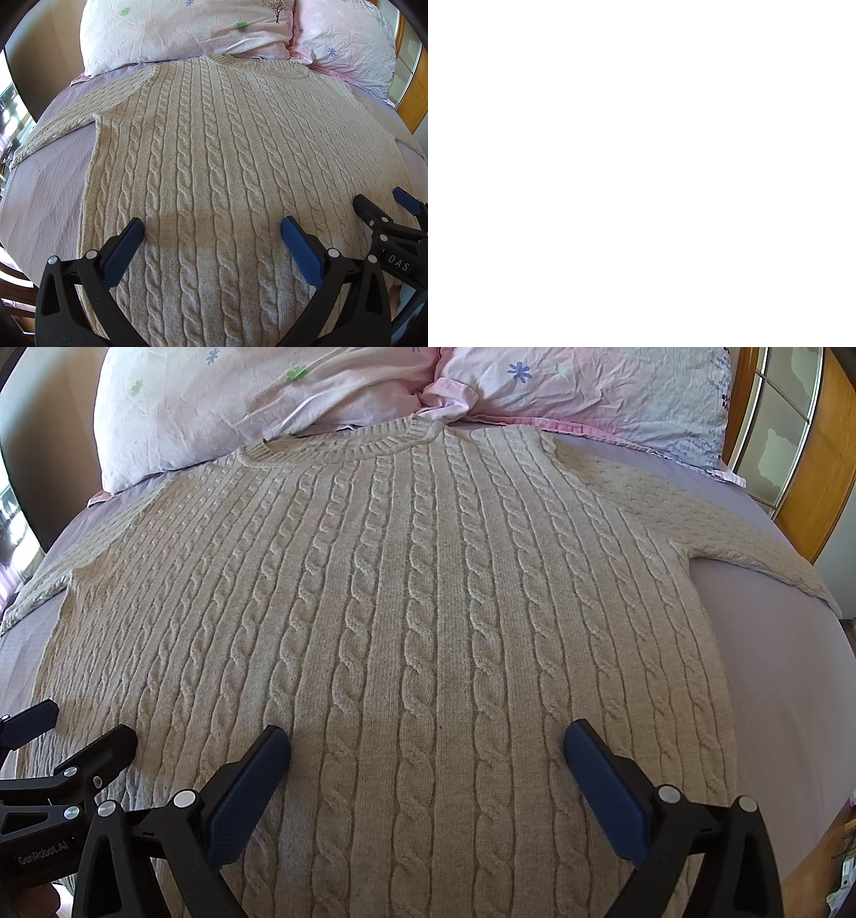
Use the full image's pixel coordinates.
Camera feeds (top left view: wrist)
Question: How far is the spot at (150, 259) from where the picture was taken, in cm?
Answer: 9.8 centimeters

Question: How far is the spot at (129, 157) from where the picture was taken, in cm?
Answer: 14.0 centimeters

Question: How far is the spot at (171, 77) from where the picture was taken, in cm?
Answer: 22.3 centimeters

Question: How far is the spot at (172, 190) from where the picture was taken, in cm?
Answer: 12.5 centimeters

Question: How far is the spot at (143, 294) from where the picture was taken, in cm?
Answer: 8.5 centimeters

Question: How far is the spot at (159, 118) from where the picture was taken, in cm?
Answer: 16.8 centimeters

